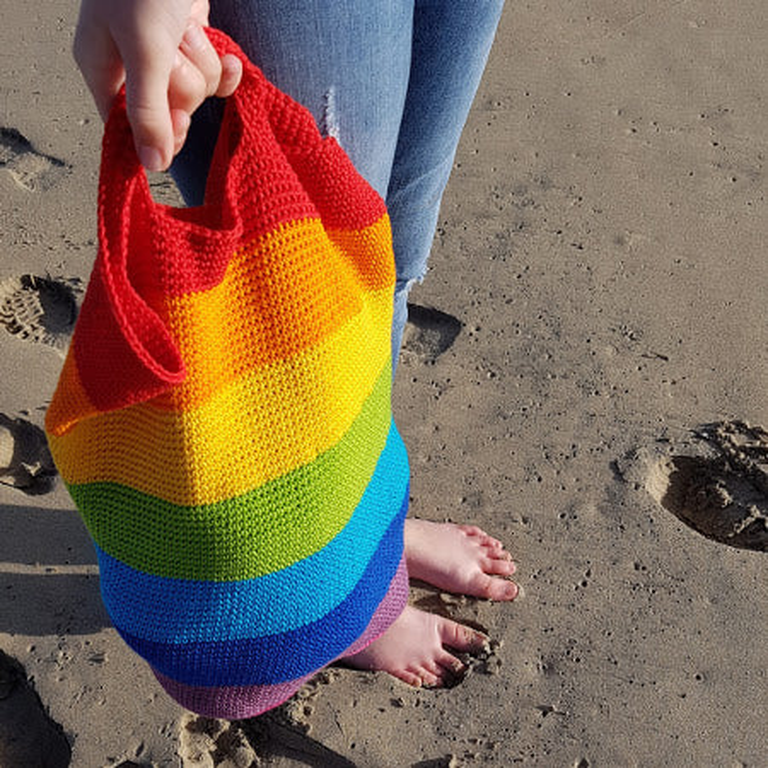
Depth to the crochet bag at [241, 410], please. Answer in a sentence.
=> The image puts the crochet bag at [241, 410] at a depth of 95.0 centimeters.
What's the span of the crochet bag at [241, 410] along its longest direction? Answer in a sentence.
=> Along its longest axis, the crochet bag at [241, 410] measures 47.0 centimeters.
